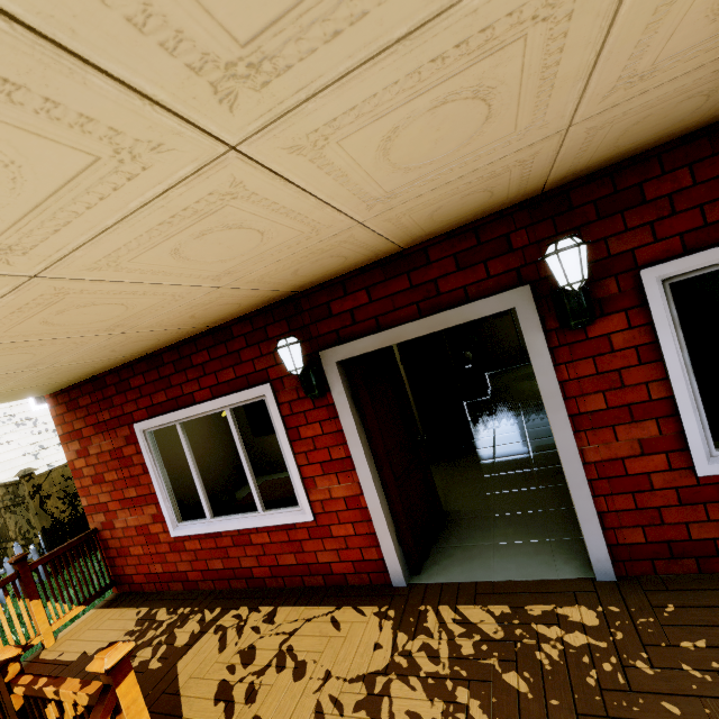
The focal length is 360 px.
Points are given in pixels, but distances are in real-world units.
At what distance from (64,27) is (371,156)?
0.88m

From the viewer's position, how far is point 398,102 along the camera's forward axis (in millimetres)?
1015

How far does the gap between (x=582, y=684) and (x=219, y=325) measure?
3.76 metres

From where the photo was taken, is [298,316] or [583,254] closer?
[583,254]

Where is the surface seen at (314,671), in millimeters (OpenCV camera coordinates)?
(-335, 2295, 2646)

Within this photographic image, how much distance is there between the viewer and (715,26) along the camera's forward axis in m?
1.13

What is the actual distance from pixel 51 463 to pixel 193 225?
1393 centimetres

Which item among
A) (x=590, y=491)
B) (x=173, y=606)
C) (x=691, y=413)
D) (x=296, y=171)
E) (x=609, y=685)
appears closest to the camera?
(x=296, y=171)

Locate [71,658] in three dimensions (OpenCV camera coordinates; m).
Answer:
(-2.97, 3.09, 3.71)

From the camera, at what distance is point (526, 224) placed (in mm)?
2516

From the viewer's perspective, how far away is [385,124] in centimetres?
110

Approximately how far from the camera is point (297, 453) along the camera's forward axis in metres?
3.48

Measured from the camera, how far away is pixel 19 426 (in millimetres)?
10805

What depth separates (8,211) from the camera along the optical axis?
96cm

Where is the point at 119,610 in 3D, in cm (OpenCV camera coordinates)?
(-291, 304, 436)

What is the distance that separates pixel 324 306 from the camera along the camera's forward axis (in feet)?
10.3

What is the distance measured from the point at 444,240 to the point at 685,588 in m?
2.88

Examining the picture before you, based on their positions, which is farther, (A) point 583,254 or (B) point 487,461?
(B) point 487,461

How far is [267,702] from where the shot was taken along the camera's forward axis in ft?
8.23

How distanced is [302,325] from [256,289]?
687mm

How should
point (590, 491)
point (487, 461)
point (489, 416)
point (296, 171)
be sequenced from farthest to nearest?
point (489, 416) > point (487, 461) > point (590, 491) > point (296, 171)

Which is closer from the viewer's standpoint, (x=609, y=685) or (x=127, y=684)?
(x=127, y=684)

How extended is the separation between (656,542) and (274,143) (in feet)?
11.0
